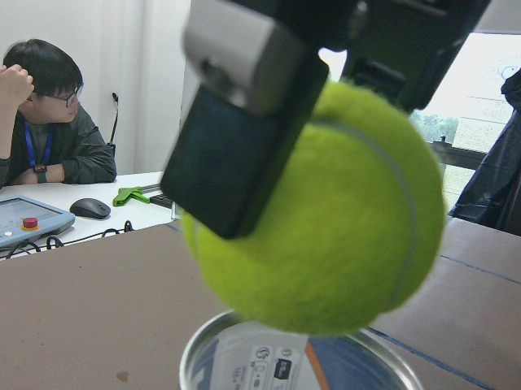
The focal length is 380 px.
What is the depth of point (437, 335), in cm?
52.5
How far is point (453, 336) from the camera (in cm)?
52.9
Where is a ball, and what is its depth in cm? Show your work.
Position in the image: (343, 244)
Edges: (236, 311), (423, 140)
Span in the image = √((423 − 236)² + (311 − 140)²) = 253 px
Physical span ≈ 6.9 cm
Distance = focal length × physical span ÷ span in the image = 380 × 6.9 ÷ 253 = 10.4 cm
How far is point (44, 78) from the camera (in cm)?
111.8
